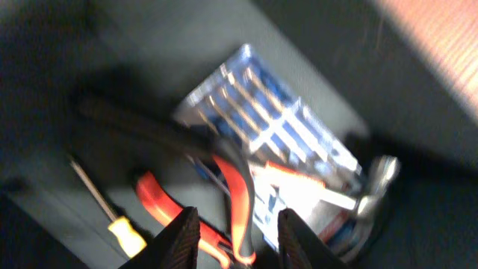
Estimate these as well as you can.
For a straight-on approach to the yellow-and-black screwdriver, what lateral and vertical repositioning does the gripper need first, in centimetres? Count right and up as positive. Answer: [-6, -5]
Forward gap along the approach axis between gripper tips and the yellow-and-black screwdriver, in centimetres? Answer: 3
